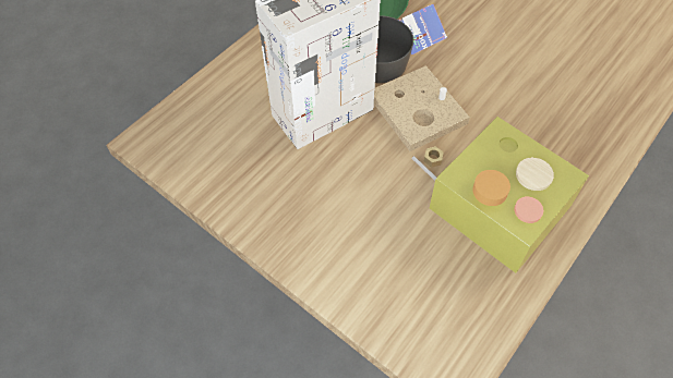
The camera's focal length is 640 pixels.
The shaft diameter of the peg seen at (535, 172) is 2 in.
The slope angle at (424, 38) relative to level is 40°.
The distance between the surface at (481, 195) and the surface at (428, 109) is 9 in.
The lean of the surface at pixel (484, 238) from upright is 0°.
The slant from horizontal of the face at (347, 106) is 90°.
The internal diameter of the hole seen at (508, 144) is 1 in.
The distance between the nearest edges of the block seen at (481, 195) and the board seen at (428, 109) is 2 in.
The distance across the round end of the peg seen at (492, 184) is 2 in.
